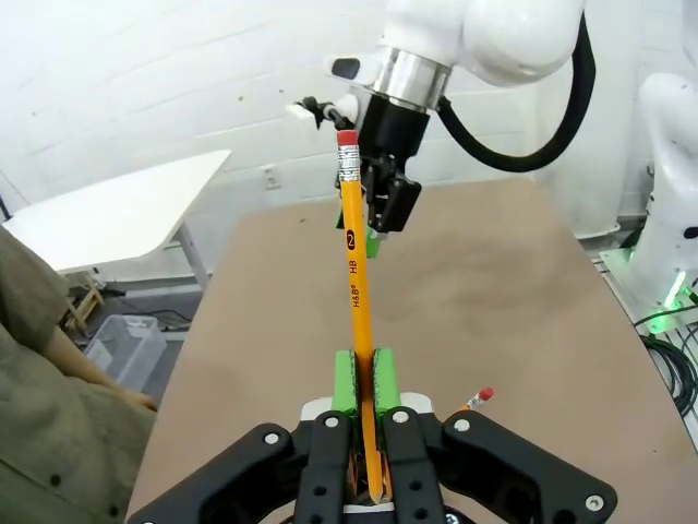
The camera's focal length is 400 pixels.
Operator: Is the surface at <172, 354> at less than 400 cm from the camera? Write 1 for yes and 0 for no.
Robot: 1
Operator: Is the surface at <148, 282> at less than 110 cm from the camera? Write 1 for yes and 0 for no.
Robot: 0
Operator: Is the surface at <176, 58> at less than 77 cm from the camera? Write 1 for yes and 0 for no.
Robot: 0
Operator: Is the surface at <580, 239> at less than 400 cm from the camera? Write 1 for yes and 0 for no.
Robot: 1
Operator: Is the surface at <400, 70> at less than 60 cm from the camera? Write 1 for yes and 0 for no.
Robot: 1
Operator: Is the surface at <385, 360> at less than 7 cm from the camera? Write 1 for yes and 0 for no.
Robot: 0
